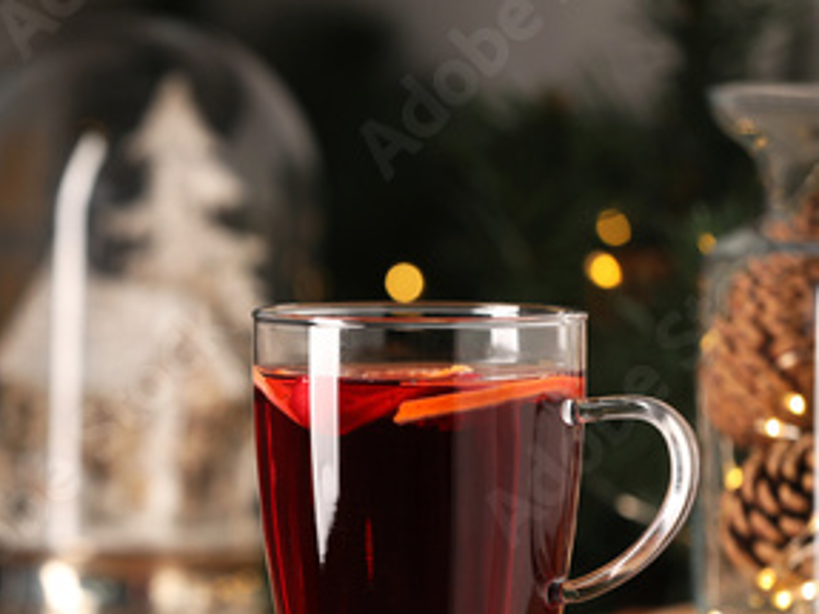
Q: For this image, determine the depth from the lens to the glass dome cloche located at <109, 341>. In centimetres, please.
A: 113.7 centimetres
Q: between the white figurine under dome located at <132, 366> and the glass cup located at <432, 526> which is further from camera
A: the white figurine under dome
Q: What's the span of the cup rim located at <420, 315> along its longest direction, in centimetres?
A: 8.3 centimetres
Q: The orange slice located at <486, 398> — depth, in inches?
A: 32.2 inches
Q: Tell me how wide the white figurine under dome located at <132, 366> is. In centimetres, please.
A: 8.6 centimetres
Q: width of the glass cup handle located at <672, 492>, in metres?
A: 0.038 metres
